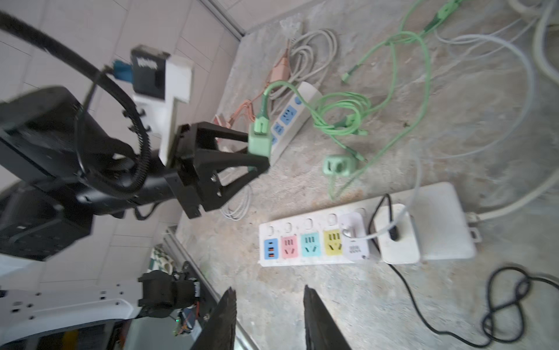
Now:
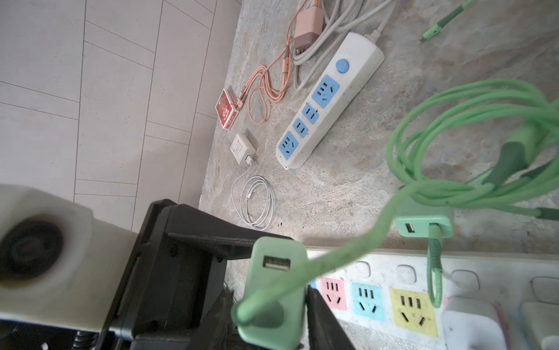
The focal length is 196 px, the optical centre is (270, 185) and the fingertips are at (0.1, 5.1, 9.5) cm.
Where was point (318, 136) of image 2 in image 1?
[283, 144]
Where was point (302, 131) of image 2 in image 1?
[272, 140]
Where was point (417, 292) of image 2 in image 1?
[337, 229]
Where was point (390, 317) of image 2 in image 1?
[323, 250]
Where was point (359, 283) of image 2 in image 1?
[305, 234]
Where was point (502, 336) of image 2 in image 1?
[361, 218]
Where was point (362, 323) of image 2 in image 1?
[307, 261]
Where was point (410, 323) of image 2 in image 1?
[334, 250]
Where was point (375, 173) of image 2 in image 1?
[318, 166]
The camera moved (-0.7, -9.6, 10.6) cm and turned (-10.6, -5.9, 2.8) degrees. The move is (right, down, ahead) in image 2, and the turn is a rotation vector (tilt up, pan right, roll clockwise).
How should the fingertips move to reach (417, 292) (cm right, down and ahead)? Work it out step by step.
Match in image 1: (337, 229)
Lens distortion: small
With the camera's turn undone = (337, 229) rotated by (10.6, 5.9, -2.8) degrees = (360, 189)
Disparity in y = 189 - 292 = -103 px
Pixels from centre = 189 - 185 = 4 px
Depth = (focal length * move down - pixels from centre * move ahead) / disparity = (196 * (-9.6) - 4 * 10.6) / (-103) = (-1881.6 - 42.4) / (-103) = -1924 / (-103) = 18.7 cm
Right of the camera ~ 14.1 cm
Down from the camera ~ 9.5 cm
Offset = (right, down, depth) - fingertips = (14.1, 9.5, 18.7) - (0.1, 5.1, 9.5) = (14.0, 4.4, 9.2) cm
Is that point where the fingertips would close? no
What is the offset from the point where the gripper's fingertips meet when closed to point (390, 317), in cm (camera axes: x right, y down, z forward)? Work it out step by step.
Match in image 1: (323, 250)
Lens distortion: small
With the camera's turn undone = (323, 250) rotated by (10.6, 5.9, -2.8) degrees = (345, 210)
Disparity in y = 210 - 317 = -107 px
Pixels from centre = 210 - 185 = 25 px
Depth = (focal length * move down - pixels from centre * move ahead) / disparity = (196 * (-9.6) - 25 * 10.6) / (-107) = (-1881.6 - 265) / (-107) = -2146.6 / (-107) = 20.1 cm
Right of the camera ~ 12.4 cm
Down from the camera ~ 12.6 cm
Offset = (right, down, depth) - fingertips = (12.4, 12.6, 20.1) - (0.1, 5.1, 9.5) = (12.3, 7.5, 10.6) cm
Is that point where the fingertips would close? no
